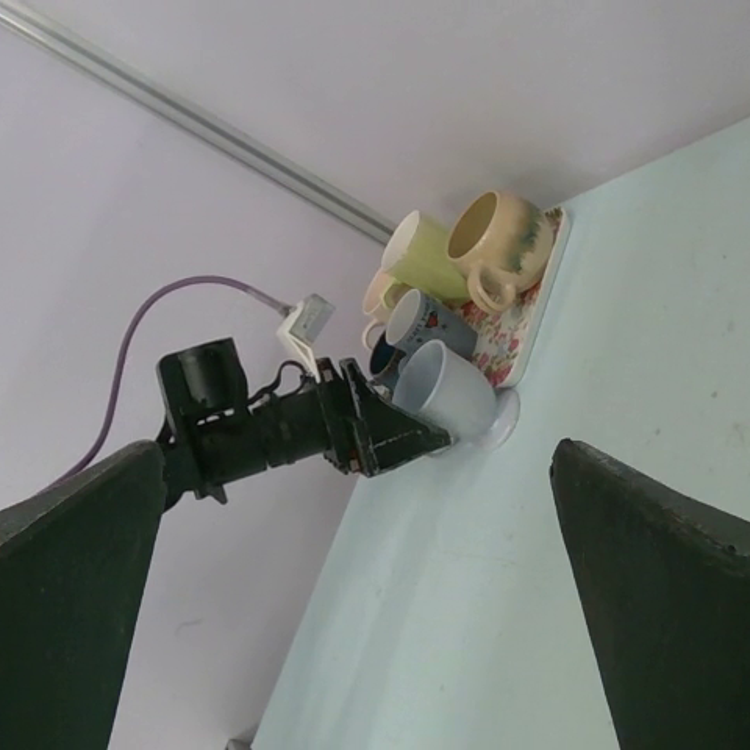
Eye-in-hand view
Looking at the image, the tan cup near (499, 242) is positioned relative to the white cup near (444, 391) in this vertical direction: up.
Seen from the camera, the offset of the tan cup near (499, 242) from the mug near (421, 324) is 2.8 in to the right, 3.0 in up and 2.4 in back.
